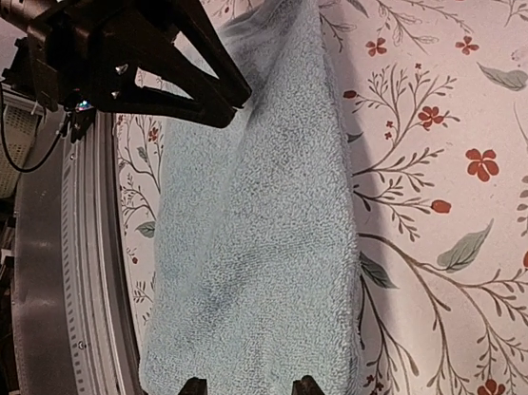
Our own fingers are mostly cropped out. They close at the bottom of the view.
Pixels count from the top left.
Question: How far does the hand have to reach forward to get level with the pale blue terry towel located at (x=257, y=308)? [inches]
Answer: 2.9 in

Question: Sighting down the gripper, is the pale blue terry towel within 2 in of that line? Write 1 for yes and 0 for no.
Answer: 1

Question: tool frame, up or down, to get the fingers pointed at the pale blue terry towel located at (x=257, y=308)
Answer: down

